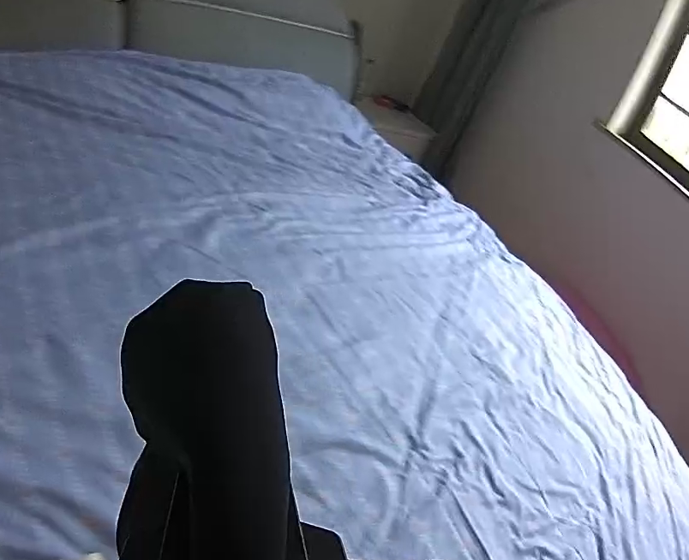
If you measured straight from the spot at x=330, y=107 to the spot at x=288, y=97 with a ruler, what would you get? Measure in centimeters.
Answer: 15.8 centimeters
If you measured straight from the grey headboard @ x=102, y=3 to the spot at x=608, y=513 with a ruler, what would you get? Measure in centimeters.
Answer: 175.7 centimeters
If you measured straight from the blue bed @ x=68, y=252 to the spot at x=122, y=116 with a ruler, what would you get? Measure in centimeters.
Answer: 52.1 centimeters
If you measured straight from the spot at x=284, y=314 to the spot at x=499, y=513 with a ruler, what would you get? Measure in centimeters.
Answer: 42.4 centimeters
